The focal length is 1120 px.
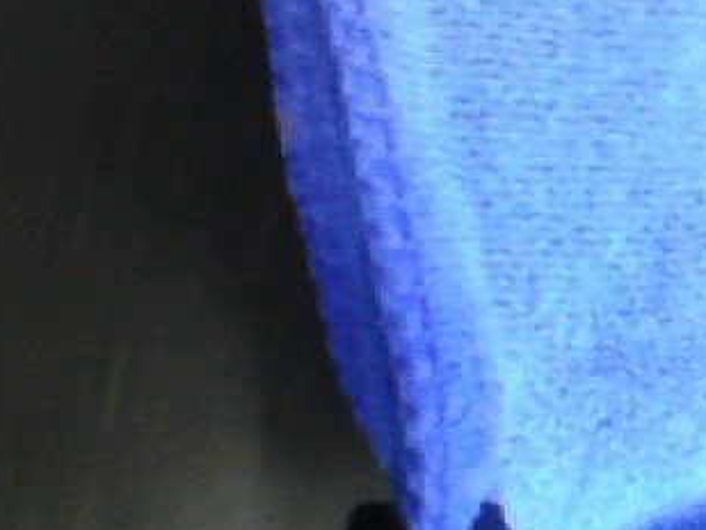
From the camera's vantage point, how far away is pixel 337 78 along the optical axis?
0.125 m

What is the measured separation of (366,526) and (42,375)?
43 mm

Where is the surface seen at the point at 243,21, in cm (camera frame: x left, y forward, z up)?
(1.2, 12.4, 2.6)

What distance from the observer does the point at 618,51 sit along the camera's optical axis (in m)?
0.141

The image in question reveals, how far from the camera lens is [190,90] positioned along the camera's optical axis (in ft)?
0.406

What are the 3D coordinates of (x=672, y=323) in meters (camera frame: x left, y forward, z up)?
(-0.043, 0.149, -0.008)

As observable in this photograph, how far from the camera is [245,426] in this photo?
141mm

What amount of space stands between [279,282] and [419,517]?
0.125 feet

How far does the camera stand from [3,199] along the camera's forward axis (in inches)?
4.74

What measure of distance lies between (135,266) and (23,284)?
12 mm

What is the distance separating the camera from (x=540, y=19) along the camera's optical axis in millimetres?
136

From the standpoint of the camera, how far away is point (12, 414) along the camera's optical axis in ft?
0.424

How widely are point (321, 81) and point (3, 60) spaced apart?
33 millimetres

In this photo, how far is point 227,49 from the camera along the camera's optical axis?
124 millimetres

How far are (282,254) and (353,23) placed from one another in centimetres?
2.8

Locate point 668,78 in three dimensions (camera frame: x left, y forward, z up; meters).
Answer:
(-0.041, 0.145, 0.024)

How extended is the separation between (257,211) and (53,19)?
0.030 meters

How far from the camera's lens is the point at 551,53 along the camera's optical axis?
138 mm
